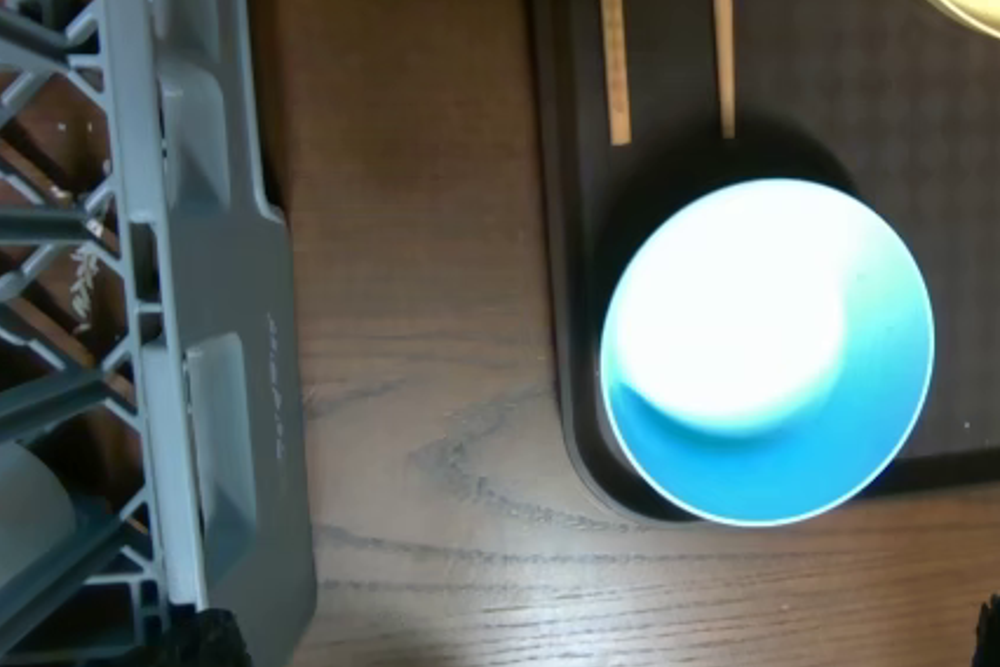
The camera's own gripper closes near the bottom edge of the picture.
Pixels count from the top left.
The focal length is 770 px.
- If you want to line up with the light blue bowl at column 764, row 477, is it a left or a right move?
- The light blue bowl? right.
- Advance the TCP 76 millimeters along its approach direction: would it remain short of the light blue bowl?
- Yes.
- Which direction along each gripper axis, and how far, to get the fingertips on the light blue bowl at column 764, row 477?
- It's 63 millimeters to the right, 89 millimeters down and 172 millimeters forward in the gripper's frame.
